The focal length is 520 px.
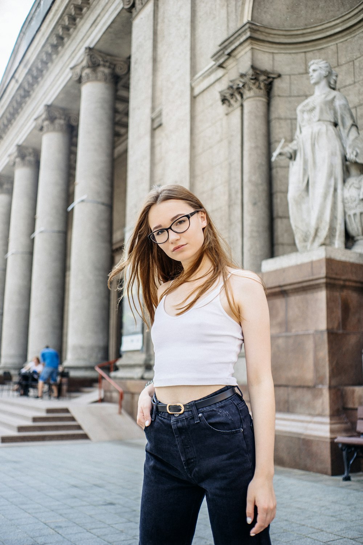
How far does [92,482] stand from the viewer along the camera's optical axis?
6.26m

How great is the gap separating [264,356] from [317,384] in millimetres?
5625

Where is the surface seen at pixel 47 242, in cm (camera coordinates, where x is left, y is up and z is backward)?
(561, 124, -2186)

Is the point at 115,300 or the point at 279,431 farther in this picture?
the point at 115,300

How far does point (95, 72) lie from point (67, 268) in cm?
1479

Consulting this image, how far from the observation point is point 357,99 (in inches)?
405

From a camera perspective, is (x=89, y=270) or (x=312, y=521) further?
(x=89, y=270)

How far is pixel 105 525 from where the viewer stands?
438 centimetres

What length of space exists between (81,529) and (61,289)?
1825cm

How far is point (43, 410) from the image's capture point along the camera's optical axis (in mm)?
11609

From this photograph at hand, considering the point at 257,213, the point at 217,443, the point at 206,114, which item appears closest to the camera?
the point at 217,443

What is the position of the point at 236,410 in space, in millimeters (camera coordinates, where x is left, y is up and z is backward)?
(-184, -457, -1729)

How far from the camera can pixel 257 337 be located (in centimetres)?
174

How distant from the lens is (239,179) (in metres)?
11.4

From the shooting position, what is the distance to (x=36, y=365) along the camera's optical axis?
58.4ft

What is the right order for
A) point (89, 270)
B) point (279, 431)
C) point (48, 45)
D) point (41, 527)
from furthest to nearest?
1. point (48, 45)
2. point (89, 270)
3. point (279, 431)
4. point (41, 527)

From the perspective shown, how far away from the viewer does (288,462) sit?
7.10 metres

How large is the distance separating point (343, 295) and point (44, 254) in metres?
16.6

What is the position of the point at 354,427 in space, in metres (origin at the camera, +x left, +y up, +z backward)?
(-2.27, -2.02, -6.82)

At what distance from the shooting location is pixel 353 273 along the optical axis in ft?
24.1

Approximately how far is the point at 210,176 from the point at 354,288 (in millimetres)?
6094

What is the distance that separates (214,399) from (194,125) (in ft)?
40.6

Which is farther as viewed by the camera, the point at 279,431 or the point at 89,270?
the point at 89,270
